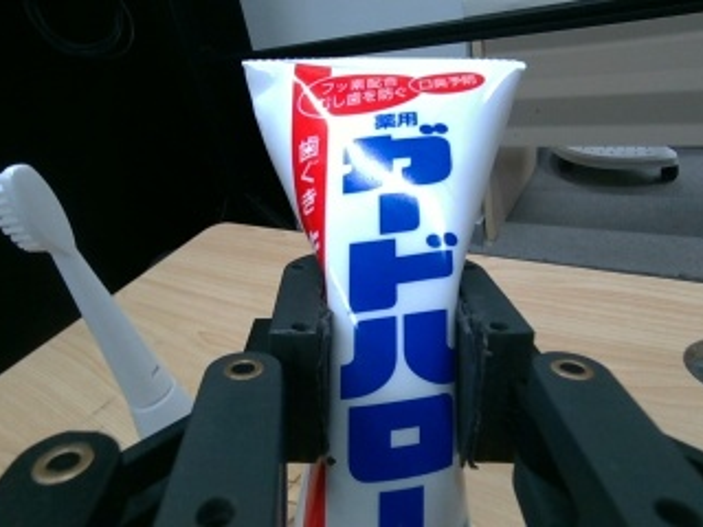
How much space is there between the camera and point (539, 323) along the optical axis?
0.355m

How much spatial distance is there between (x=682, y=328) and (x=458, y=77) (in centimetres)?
32.3

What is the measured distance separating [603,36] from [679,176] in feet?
2.357

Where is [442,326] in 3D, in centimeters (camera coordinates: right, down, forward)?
(1.6, 1.1, 8.4)

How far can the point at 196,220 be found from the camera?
156.0cm

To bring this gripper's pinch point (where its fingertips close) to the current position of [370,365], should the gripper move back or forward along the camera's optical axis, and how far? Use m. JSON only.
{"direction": "back", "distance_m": 0.030}

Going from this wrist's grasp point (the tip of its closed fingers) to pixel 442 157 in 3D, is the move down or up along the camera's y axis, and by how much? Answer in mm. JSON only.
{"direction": "up", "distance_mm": 27}

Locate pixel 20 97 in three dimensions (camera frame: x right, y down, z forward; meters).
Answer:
(-0.764, -0.384, 1.074)

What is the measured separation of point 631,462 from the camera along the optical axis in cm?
5.3

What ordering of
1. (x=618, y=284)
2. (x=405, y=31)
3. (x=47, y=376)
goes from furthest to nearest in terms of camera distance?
(x=405, y=31) → (x=47, y=376) → (x=618, y=284)

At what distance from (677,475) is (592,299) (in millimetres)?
347

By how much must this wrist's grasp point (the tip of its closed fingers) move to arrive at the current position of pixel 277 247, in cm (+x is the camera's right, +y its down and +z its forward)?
(-9.0, -2.7, 42.8)

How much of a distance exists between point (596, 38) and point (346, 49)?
56.0 cm

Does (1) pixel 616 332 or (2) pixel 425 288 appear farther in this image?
(1) pixel 616 332

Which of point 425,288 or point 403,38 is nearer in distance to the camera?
point 425,288

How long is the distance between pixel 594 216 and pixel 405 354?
61.07 inches

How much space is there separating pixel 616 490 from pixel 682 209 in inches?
64.15

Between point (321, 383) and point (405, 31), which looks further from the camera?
point (405, 31)

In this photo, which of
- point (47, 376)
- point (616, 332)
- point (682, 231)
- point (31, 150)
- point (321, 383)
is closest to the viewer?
point (321, 383)

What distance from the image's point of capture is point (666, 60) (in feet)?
3.389

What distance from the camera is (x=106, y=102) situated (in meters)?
1.248

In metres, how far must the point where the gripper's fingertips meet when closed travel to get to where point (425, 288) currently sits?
0.029

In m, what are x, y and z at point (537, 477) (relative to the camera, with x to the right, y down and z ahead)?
(0.027, 0.031, 0.069)

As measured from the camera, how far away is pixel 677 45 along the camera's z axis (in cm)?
100.9

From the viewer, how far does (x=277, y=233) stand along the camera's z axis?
0.569m

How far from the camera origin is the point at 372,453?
0.082m

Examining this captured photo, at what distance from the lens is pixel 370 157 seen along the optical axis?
0.084m
